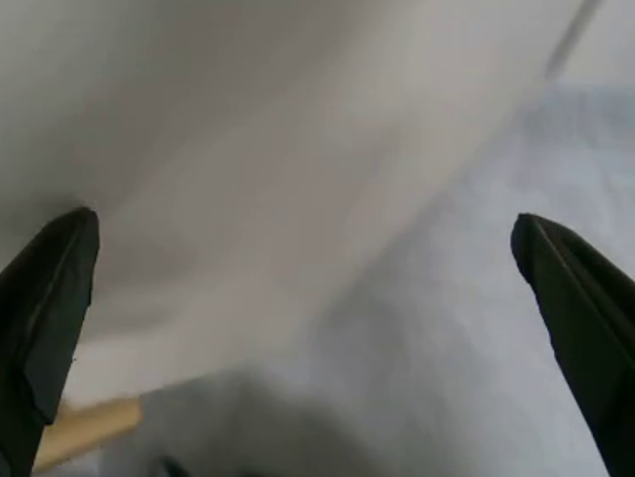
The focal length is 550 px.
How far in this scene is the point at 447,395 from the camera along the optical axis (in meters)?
0.683

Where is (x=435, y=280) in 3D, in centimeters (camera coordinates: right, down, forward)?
(14.6, 5.4, 71.2)

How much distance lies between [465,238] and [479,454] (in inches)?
10.20

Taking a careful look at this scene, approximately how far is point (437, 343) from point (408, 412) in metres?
0.092

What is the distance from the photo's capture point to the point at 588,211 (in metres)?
0.696

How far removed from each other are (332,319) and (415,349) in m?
0.110

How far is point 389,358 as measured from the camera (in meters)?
0.703

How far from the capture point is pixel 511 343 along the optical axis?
0.683 m

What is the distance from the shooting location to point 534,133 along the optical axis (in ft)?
2.369

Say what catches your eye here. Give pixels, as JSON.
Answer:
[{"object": "door panel", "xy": [154, 91]}, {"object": "handle", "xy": [91, 430]}]

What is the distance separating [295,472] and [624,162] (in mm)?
553

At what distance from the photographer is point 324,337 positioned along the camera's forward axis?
722mm

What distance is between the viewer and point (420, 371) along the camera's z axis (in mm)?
693

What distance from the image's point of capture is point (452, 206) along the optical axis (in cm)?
72.6

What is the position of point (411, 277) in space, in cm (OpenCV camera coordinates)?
(11.8, 5.0, 71.9)
